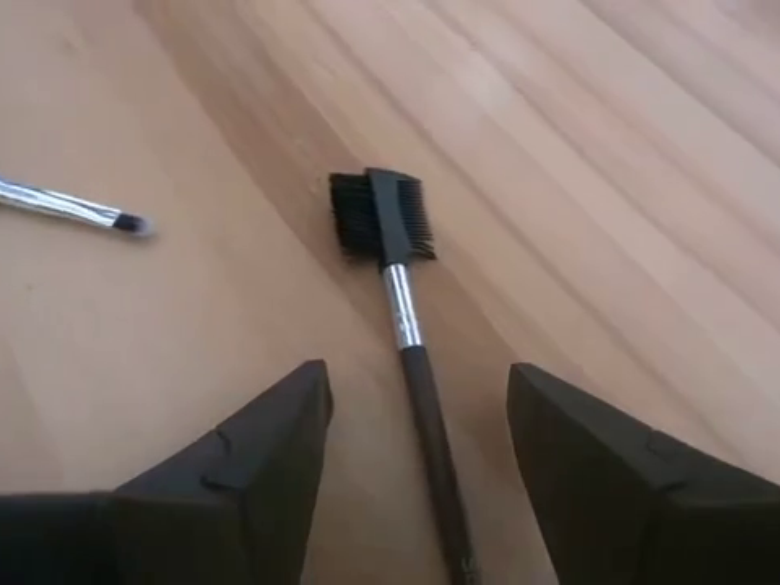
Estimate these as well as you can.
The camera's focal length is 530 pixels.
<question>in gripper frame, up/down to the makeup brush @ 384,233?
A: up: 2.6 cm
B: down: 2.6 cm</question>
<answer>A</answer>
<question>Tell me the distance from the camera to the makeup brush @ 384,233.
A: 12.3 cm
B: 8.0 cm
C: 5.2 cm
D: 18.8 cm</question>
<answer>A</answer>
